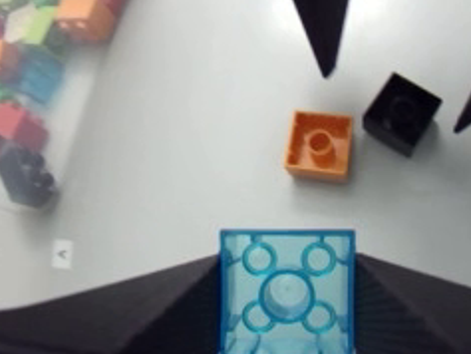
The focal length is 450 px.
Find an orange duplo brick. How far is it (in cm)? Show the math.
Location: (318, 146)
Edge pixels: (288, 143), (350, 149)
Apparent span = sqrt((350 - 288)**2 + (149 - 143)**2) = 62 px
Actual span ~ 3.3 cm
Distance = focal length * actual span / apparent span = 450 * 3.3 / 62 = 24.0 cm
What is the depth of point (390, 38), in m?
0.267
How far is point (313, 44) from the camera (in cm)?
21.4
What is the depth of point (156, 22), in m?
0.300
